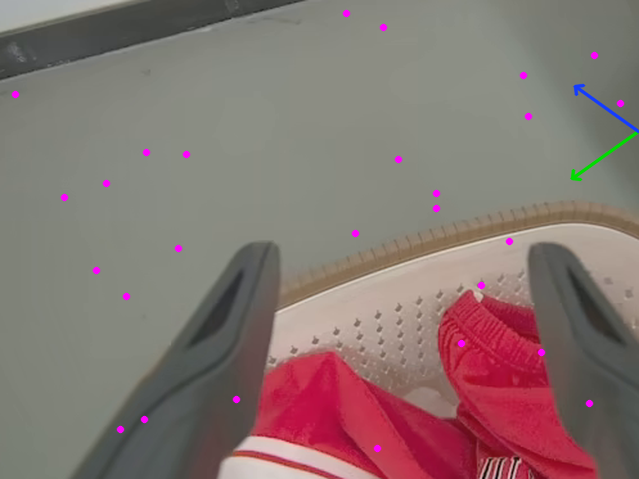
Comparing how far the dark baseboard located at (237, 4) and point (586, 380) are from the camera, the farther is the dark baseboard located at (237, 4).
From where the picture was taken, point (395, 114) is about 600 millimeters away.
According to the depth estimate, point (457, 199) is 538 millimeters from the camera.
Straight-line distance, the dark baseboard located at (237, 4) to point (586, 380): 681 millimeters.
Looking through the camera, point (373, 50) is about 651 millimeters away.
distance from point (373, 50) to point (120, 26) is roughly 263 millimeters
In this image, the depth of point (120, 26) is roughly 673 millimeters.
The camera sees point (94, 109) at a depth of 644 millimeters.
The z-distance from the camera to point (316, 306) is 327 millimeters.
